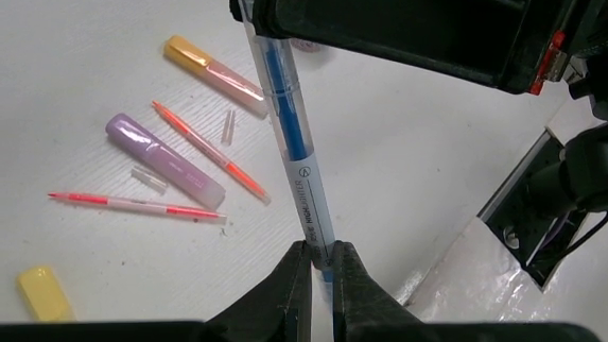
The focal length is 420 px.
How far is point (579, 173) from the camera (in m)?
0.45
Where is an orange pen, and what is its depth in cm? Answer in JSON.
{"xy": [180, 125], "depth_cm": 40.0}
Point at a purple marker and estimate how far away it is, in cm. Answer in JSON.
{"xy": [125, 133], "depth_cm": 36.9}
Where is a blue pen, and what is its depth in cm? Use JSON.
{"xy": [272, 54], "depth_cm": 10.0}
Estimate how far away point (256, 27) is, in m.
0.09
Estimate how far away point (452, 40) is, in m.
0.12
